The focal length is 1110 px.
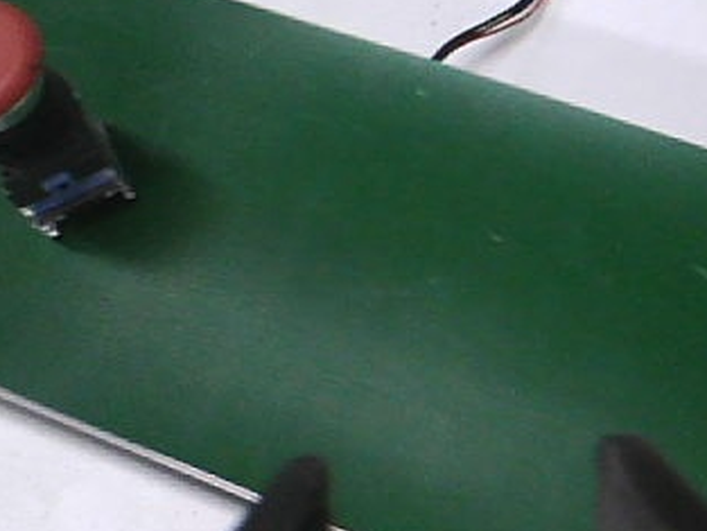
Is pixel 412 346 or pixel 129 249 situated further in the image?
pixel 129 249

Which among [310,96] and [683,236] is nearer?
[683,236]

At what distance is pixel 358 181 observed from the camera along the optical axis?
1.128ft

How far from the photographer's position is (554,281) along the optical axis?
1.059ft

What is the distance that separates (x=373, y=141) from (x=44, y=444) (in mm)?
161

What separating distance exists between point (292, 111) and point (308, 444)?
0.107 meters

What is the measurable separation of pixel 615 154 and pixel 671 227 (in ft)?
0.094

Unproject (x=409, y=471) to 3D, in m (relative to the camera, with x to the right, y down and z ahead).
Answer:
(0.016, 0.057, 0.310)

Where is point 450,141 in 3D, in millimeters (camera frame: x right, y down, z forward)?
(30, -39, 344)

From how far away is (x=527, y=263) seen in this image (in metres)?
0.326

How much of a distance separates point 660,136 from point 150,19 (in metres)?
0.172

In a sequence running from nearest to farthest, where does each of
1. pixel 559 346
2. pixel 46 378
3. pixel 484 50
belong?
pixel 559 346 < pixel 46 378 < pixel 484 50

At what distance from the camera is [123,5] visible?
0.380 meters

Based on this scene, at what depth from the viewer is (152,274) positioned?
343mm

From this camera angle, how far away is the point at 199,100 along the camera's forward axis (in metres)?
0.362

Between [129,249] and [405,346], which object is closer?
[405,346]

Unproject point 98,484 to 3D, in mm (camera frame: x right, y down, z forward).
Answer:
(-87, 75, 395)

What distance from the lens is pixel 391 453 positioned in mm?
313

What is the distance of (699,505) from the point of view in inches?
3.75

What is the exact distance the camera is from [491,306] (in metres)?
0.323

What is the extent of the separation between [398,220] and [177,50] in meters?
0.097

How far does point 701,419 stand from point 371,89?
0.144m

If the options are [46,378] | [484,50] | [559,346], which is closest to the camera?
[559,346]
